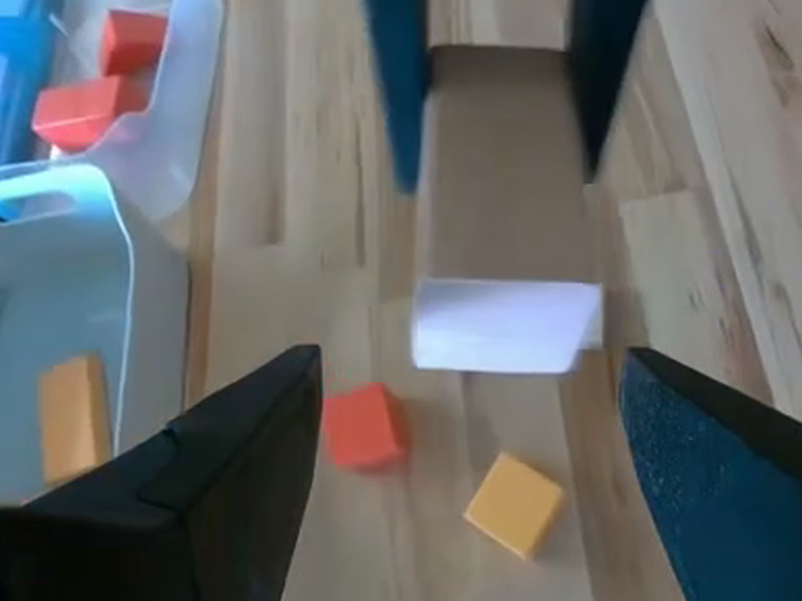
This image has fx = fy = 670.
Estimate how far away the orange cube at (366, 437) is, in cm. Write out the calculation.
Real size ≈ 3.4 cm
Opposite edges: (356, 388), (372, 467)
Size in pixels = √((372 - 356)² + (467 - 388)²) = 81 px
Depth = focal length × real size / size in pixels = 670 × 3.4 / 81 = 28.1 cm
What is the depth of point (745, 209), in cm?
32.1
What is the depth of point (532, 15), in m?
0.402
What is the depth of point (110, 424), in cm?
35.2
